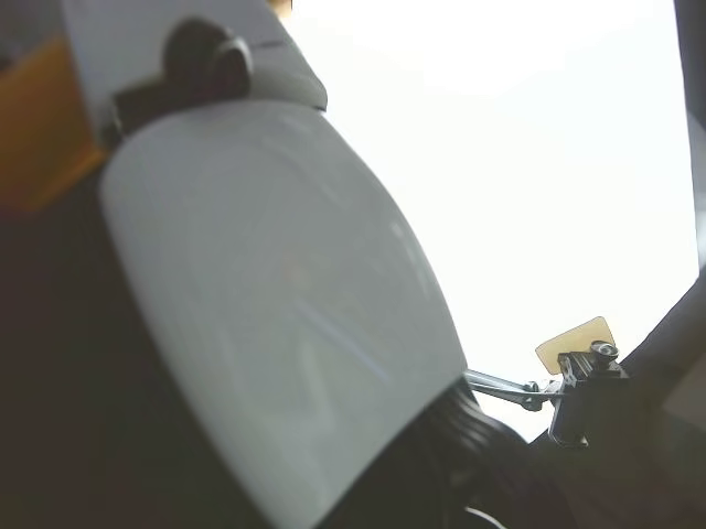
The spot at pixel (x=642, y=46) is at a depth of 380mm.
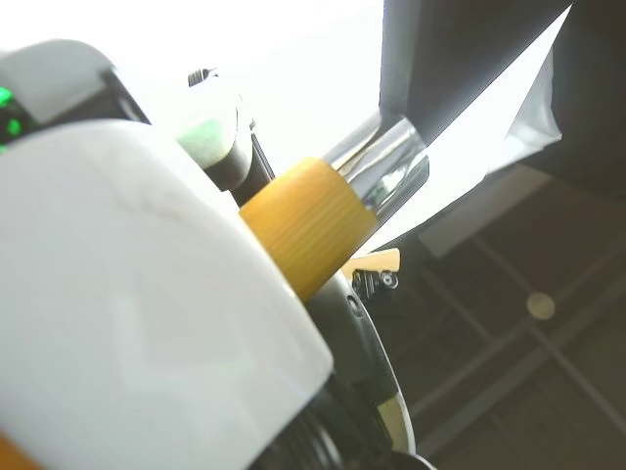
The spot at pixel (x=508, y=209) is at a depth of 1884mm.
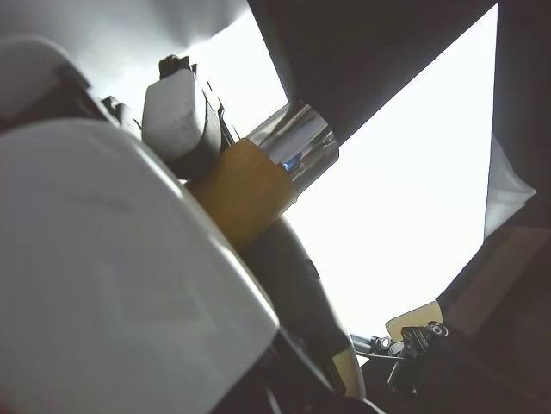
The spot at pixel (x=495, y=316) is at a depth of 1645mm.
